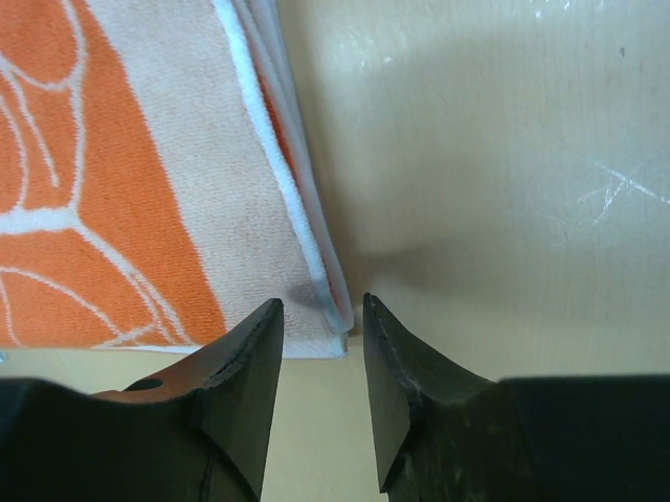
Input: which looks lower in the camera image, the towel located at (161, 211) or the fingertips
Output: the fingertips
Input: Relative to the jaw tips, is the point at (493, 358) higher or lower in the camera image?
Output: lower
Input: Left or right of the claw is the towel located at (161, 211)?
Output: left
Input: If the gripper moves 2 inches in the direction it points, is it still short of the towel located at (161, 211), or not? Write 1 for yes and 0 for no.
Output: 0
